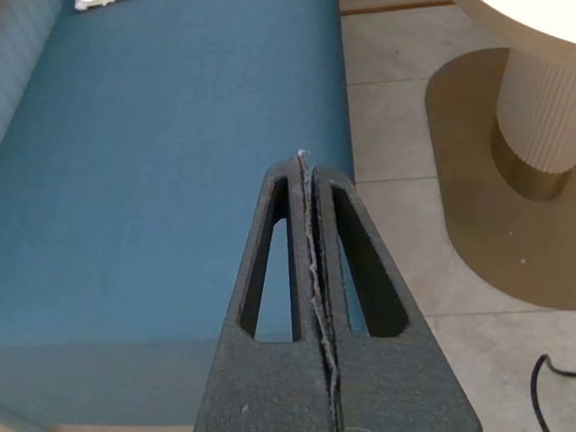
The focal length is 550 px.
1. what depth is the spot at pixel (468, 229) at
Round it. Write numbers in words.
One hundred sixteen centimetres
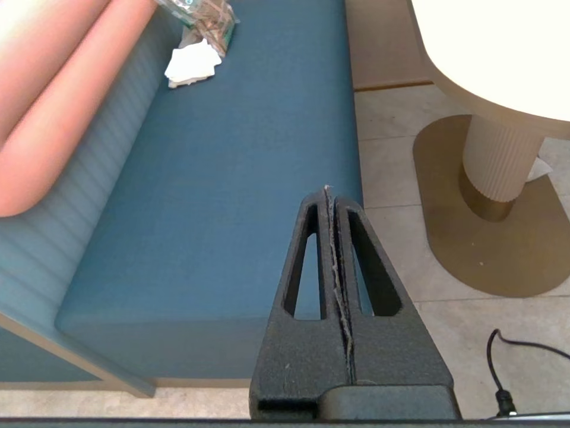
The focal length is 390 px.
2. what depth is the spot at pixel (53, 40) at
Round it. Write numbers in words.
Sixty-seven centimetres
